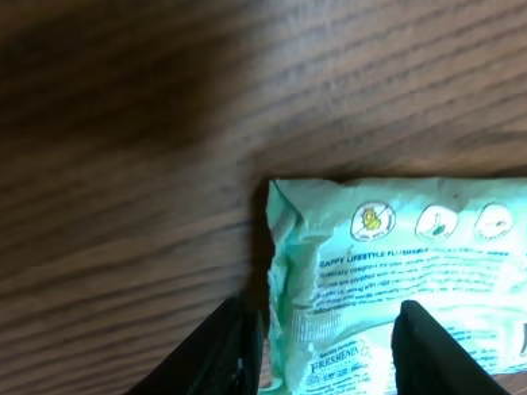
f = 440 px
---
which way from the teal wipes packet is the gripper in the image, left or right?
left
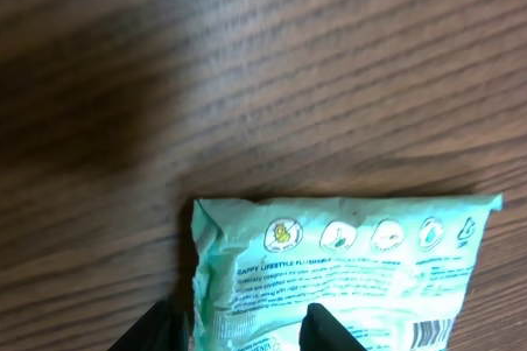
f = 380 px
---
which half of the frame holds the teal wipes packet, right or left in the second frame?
right
